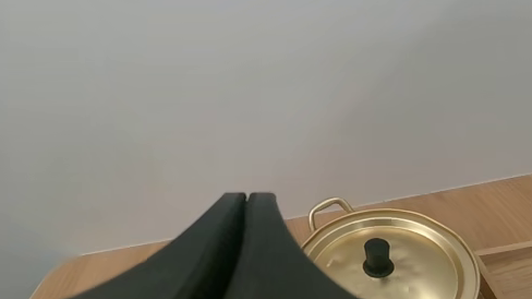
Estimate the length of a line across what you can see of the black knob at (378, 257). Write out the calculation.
Physical size ≈ 3.3 cm
Endpoints: (378, 238), (378, 277)
Apparent size = 277 - 238 = 39 px
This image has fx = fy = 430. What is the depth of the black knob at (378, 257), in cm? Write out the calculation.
Depth = focal length × physical size / apparent size = 430 × 3.3 / 39 = 36.4 cm
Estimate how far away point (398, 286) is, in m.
0.360
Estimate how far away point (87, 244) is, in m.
0.600
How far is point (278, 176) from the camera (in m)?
0.574
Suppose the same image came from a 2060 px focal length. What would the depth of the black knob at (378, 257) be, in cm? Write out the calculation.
Depth = focal length × physical size / apparent size = 2060 × 3.3 / 39 = 174.3 cm
